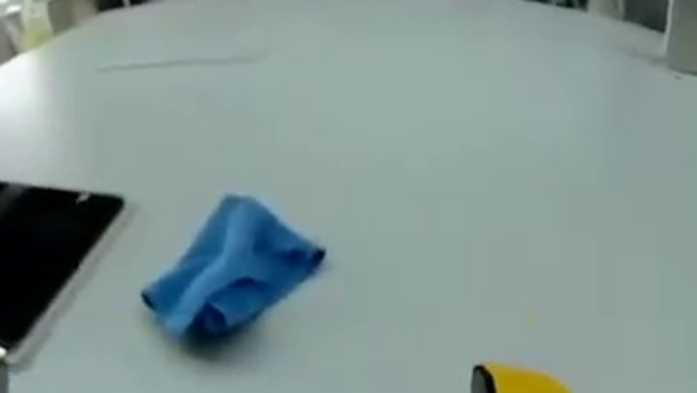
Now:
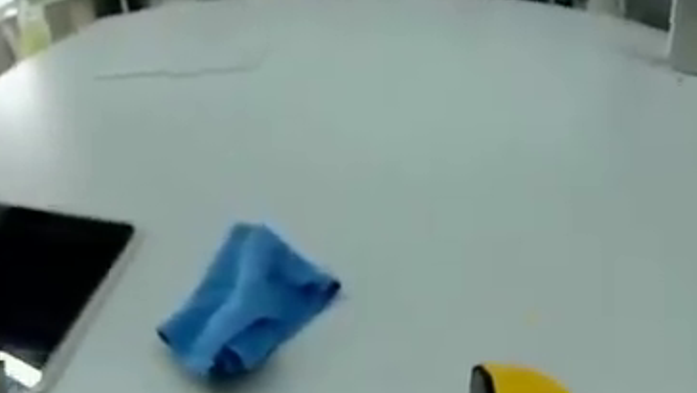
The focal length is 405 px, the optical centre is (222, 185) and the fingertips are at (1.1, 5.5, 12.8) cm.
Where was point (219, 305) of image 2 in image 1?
[204, 268]
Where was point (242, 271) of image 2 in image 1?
[229, 237]
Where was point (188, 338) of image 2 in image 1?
[172, 299]
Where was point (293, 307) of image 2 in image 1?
[279, 272]
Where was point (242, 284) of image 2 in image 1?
[228, 249]
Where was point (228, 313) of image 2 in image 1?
[212, 274]
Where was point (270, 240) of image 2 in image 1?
[259, 212]
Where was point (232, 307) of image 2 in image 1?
[217, 269]
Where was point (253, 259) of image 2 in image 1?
[240, 227]
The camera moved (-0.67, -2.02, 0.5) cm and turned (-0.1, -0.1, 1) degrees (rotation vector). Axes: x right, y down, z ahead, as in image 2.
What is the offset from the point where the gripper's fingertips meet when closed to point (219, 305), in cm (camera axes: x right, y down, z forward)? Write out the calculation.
In image 1: (204, 268)
Lens distortion: too large to triangulate
Depth ≈ 21.8 cm
Right of the camera ≈ -0.2 cm
Down from the camera ≈ 6.7 cm
From the fingertips = (right, down, depth) − fingertips = (-0.2, 6.7, 21.8) − (1.1, 5.5, 12.8) = (-1.3, 1.2, 9.0) cm
If I closed now, would that point be between the fingertips? no
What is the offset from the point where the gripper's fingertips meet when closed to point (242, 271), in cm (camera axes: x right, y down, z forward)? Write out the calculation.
In image 1: (229, 237)
Lens distortion: small
With the camera's turn undone = (229, 237) rotated by (0.1, 0.1, -1) degrees = (231, 236)
Disparity in y = 236 − 271 = -35 px
Pixels from centre = 236 − 185 = 51 px
Depth = (focal length × move down − pixels from centre × move ahead) / disparity = (405 × (-2.02) − 51 × 0.5) / (-35) = (-818.1 − 25.5) / (-35) = -843.6 / (-35) = 24.1 cm
Right of the camera = (x − centre x) × depth / focal length = (242 − 222) × 24.1 / 405 = 1.2 cm
Down from the camera = (y − centre y) × depth / focal length = (271 − 185) × 24.1 / 405 = 5.1 cm
From the fingertips = (right, down, depth) − fingertips = (1.2, 5.1, 24.1) − (1.1, 5.5, 12.8) = (0.1, -0.4, 11.3) cm
If I closed now, would that point be between the fingertips? no
